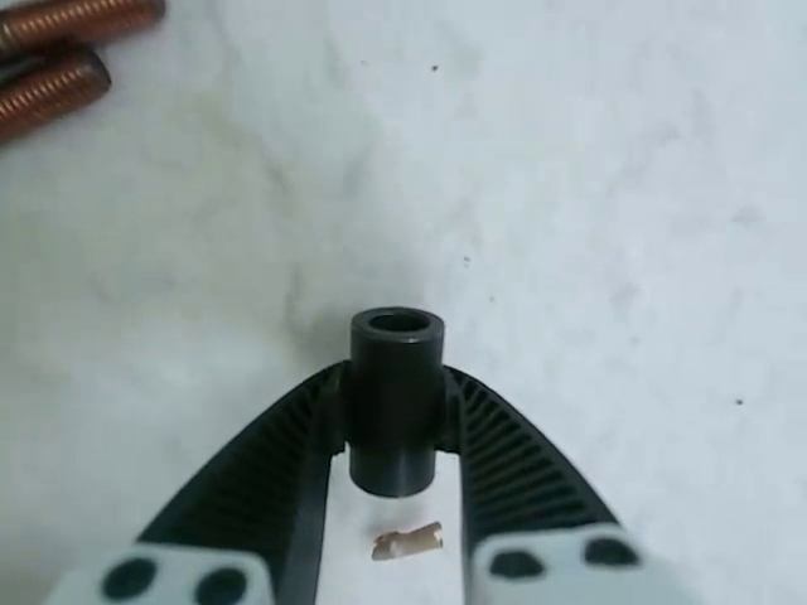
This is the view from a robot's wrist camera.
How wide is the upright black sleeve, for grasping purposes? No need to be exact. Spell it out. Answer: twenty-one millimetres
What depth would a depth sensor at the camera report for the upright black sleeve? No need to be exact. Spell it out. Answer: one hundred ten millimetres
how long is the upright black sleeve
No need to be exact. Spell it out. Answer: forty-one millimetres
